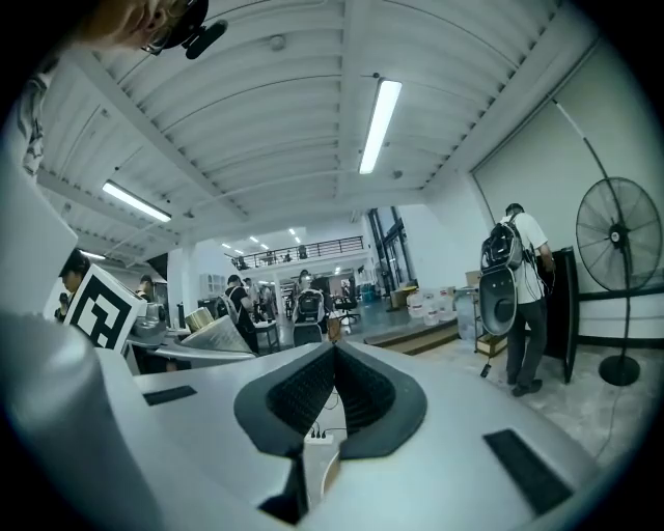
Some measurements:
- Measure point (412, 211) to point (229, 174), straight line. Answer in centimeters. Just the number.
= 394
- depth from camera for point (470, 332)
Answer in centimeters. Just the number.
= 169
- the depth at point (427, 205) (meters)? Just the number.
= 3.02
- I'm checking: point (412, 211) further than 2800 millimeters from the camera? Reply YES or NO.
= YES
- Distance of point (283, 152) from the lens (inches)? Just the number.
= 66
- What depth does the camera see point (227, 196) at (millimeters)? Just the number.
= 2168
